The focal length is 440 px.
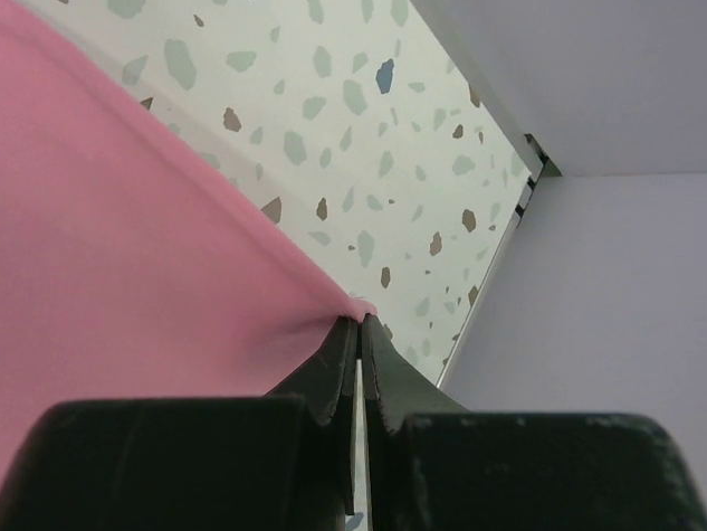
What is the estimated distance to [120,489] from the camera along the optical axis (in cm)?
3.0

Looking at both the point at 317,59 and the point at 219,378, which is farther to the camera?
the point at 317,59

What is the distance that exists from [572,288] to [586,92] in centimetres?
15.4

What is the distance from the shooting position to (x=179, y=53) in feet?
0.647

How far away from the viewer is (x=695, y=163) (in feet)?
1.079

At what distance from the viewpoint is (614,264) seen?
0.349m

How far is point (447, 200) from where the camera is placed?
1.038 feet

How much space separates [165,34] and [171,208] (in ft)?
0.249

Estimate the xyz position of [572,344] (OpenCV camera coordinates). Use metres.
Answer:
(0.172, 0.062, 0.339)

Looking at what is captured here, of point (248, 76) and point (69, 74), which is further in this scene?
point (248, 76)

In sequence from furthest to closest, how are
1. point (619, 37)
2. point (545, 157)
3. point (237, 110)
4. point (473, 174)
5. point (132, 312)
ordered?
point (545, 157) → point (473, 174) → point (619, 37) → point (237, 110) → point (132, 312)

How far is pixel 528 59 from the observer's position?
1.019 feet

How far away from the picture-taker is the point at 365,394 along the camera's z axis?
83mm

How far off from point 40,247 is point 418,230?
21.2 centimetres

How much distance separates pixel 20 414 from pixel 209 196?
11.7 cm

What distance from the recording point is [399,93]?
0.277 meters

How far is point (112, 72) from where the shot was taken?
0.183 meters

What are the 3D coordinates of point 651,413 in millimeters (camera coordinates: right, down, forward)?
(199, 98, 283)

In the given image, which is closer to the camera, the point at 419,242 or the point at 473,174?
the point at 419,242

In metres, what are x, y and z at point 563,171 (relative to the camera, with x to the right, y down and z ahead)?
(0.198, -0.088, 0.409)

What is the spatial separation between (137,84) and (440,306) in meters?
0.235

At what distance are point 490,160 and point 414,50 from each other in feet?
0.348

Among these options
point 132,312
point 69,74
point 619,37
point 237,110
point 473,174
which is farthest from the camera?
point 473,174
